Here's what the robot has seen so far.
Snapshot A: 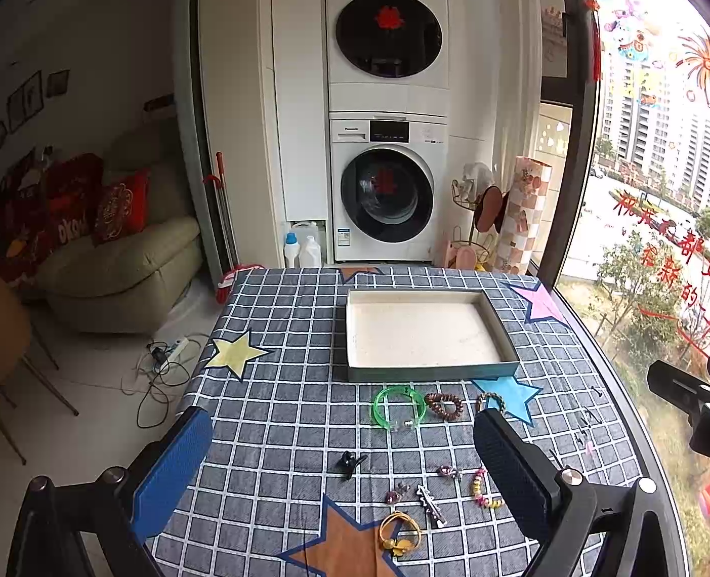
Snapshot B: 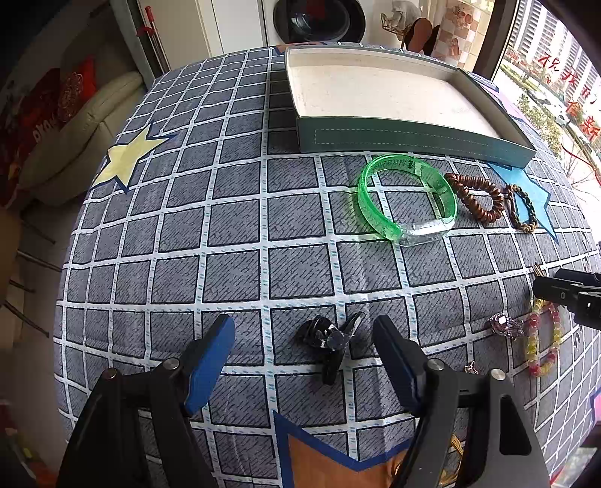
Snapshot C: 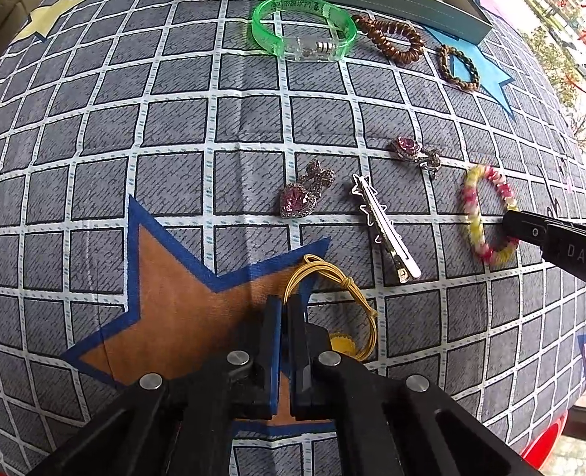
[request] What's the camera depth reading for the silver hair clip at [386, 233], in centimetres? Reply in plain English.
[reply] About 13.7 centimetres from the camera.
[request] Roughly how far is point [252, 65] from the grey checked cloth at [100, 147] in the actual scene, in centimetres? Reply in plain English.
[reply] Close to 10.7 centimetres.
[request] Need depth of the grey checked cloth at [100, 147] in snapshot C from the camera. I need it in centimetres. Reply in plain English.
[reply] About 13.0 centimetres from the camera.
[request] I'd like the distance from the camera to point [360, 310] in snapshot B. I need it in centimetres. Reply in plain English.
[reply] Depth: 12.9 centimetres.
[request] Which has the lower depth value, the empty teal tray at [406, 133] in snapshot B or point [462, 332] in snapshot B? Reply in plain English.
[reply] It looks like point [462, 332] in snapshot B is nearer.
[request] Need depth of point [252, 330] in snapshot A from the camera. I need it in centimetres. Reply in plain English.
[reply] I'd say 57.0 centimetres.
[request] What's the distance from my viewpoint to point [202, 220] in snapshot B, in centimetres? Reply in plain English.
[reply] Roughly 15.6 centimetres from the viewpoint.
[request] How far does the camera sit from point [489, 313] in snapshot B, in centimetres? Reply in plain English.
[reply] Approximately 12.1 centimetres.
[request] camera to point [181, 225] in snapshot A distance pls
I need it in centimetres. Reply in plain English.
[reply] Its depth is about 126.2 centimetres.
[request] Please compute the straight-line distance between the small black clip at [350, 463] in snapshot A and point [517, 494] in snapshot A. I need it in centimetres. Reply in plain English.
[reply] It's about 32.4 centimetres.
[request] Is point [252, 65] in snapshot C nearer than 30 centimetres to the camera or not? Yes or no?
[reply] Yes.
